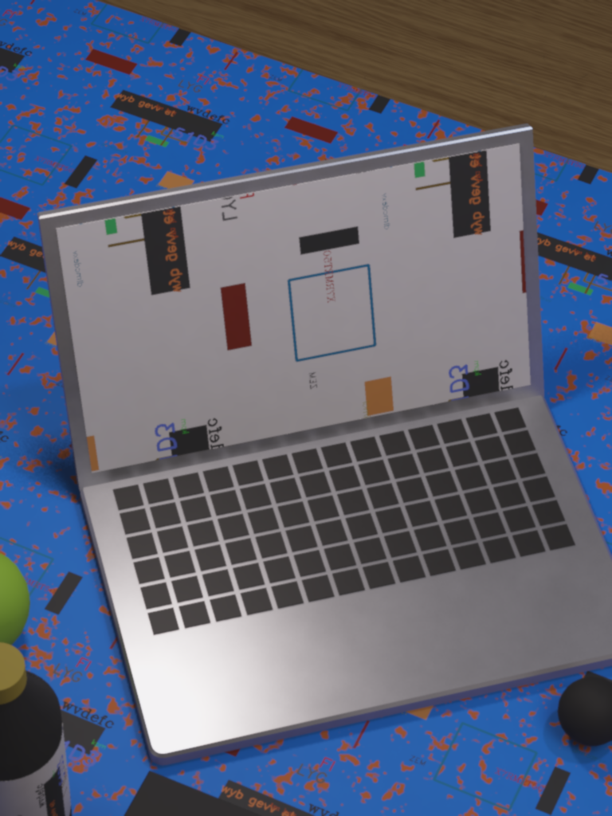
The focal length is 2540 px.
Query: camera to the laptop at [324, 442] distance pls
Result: Roughly 159cm.
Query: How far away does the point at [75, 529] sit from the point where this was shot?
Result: Roughly 156cm.
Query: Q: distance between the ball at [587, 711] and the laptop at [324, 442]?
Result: Roughly 26cm.
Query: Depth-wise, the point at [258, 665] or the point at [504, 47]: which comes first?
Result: The point at [258, 665].
